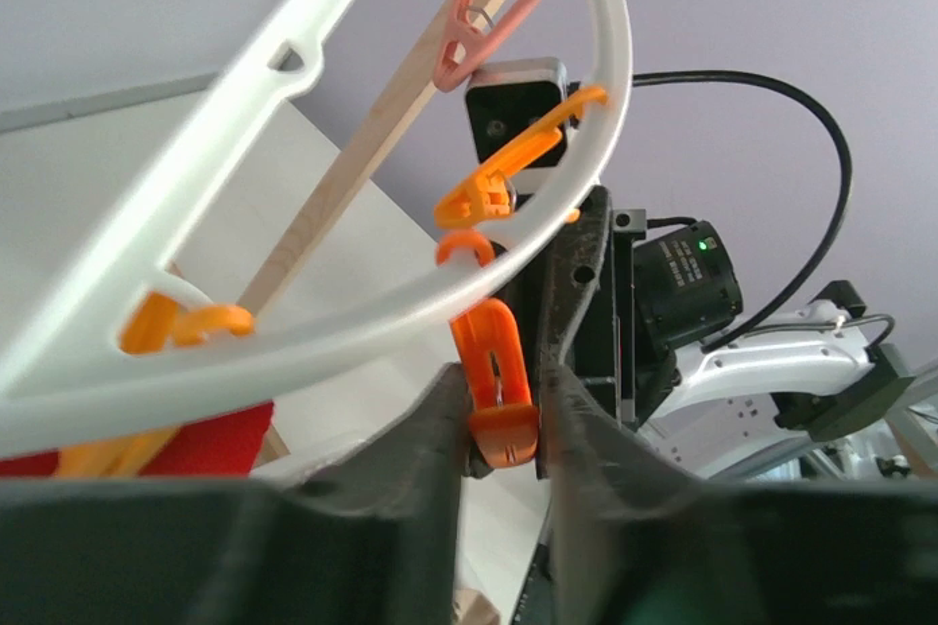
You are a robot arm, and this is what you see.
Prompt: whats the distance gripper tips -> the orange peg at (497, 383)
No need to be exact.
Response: approximately 1 centimeter

